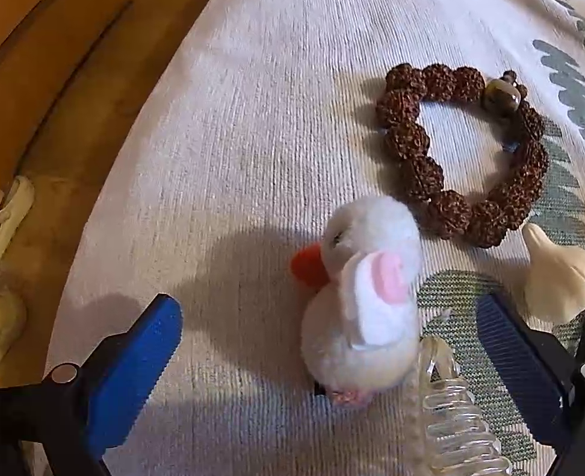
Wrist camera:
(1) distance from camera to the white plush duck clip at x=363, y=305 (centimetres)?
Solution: Around 7.7 cm
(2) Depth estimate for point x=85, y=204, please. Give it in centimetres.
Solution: Around 68.5 cm
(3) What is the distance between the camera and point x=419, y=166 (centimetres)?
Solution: Around 13.8 cm
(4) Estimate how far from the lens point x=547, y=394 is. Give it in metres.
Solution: Around 0.063 m
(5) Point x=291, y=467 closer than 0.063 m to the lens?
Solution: No
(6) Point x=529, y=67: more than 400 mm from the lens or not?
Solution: No
